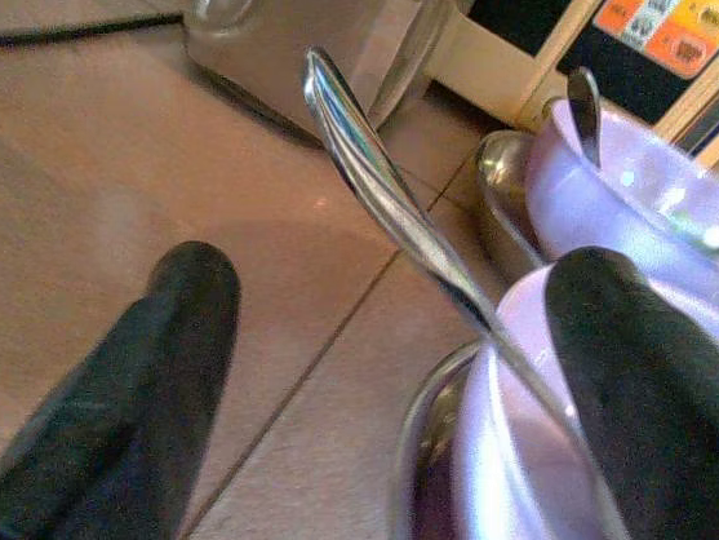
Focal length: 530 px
pixel x=449, y=18 distance to camera ... 9.5in
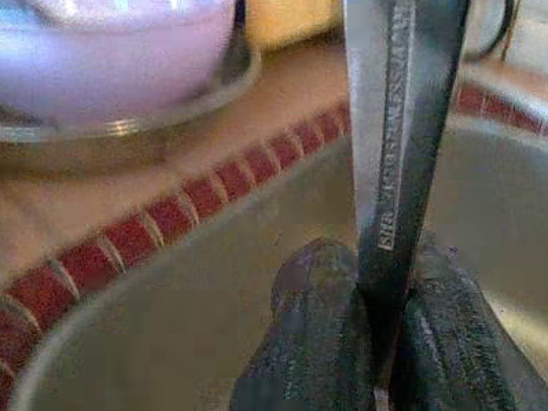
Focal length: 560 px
pixel x=507, y=88 distance to camera ... 13.3in
